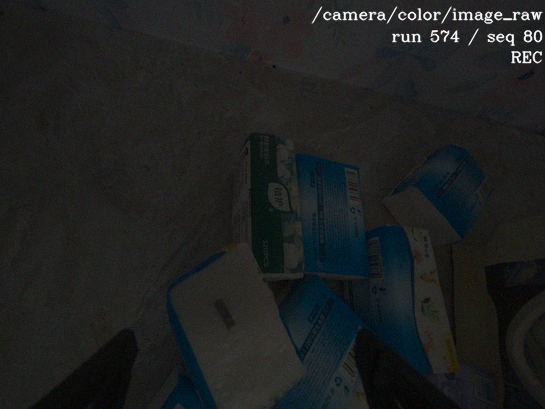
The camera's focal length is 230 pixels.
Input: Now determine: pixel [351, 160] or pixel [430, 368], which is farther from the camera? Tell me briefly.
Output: Farther: pixel [351, 160]
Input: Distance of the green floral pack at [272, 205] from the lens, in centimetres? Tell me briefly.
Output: I'd say 22.2 centimeters.
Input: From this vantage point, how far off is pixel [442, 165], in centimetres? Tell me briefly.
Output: 35.9 centimeters from the camera.
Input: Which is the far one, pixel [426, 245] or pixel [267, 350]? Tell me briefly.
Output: Looks like pixel [426, 245].
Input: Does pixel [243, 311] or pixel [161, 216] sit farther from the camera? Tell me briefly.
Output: Pixel [161, 216] is more distant.
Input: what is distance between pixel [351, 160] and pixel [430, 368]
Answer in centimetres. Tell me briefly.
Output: Straight line: 27.0 centimeters.
